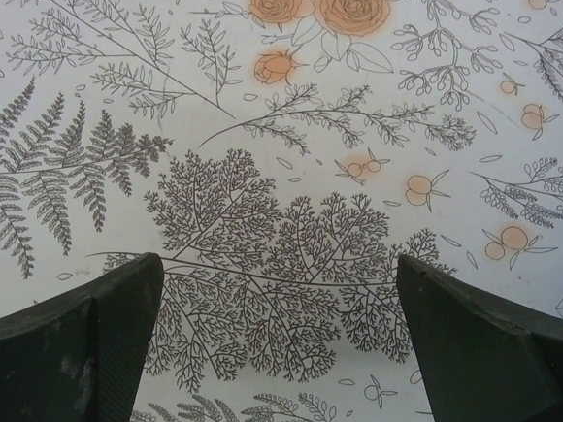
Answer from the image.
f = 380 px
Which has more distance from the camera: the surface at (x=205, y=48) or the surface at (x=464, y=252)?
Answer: the surface at (x=205, y=48)
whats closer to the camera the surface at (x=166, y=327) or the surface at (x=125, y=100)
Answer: the surface at (x=166, y=327)
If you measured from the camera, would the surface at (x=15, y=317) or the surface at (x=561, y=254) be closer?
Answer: the surface at (x=15, y=317)
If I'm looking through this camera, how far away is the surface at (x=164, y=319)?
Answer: 16.5cm
